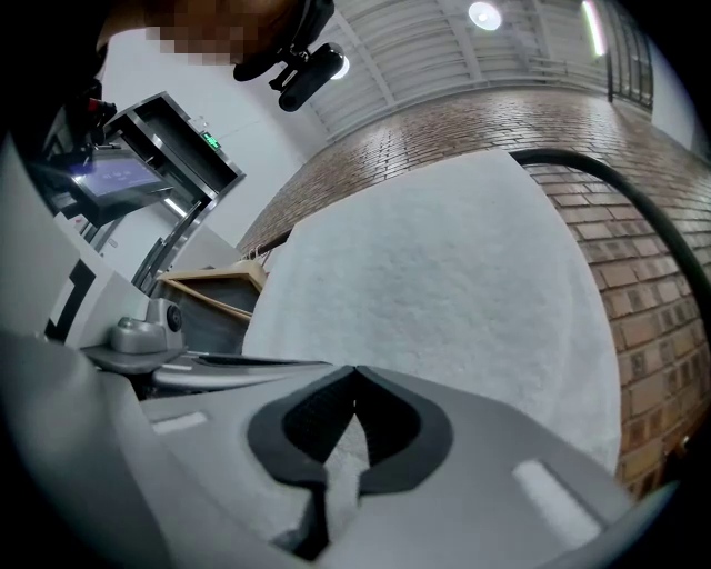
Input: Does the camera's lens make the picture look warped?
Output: Yes, the view is strongly curved like a fisheye, with dark corners around the edges.
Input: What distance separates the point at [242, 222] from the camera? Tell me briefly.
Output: Somewhere near 1.96 meters.
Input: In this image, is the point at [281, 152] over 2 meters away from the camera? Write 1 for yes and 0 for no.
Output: 1
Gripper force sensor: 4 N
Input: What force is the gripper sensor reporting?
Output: 4 N
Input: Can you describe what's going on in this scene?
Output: A grey gripper with dark-lined jaws points toward a large white panel in an indoor space. Brickwork curves around behind the panel, and a screen and a dark-framed opening are visible on the left. Lights shine from the ceiling above.
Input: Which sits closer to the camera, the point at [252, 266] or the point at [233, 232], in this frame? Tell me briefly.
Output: The point at [252, 266], it seems.
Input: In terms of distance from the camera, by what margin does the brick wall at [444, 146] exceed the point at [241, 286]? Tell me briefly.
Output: The brick wall at [444, 146] is farther by 0.23 meters.
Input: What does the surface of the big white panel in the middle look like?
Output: Slightly bumpy and mottled
